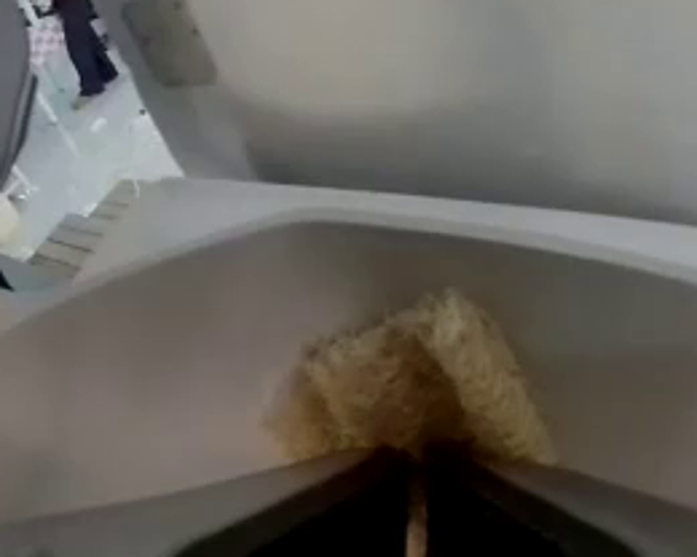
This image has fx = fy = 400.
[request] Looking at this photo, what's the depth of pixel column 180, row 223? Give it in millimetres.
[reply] 193 mm
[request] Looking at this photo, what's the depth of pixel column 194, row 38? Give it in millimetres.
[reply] 200 mm
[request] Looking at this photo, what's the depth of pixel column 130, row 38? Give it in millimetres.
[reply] 217 mm
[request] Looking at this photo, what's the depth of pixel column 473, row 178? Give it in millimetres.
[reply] 203 mm
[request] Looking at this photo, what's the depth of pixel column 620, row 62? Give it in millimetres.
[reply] 125 mm
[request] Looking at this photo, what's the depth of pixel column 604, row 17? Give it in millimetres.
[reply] 115 mm
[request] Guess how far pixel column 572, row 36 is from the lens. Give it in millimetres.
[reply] 126 mm
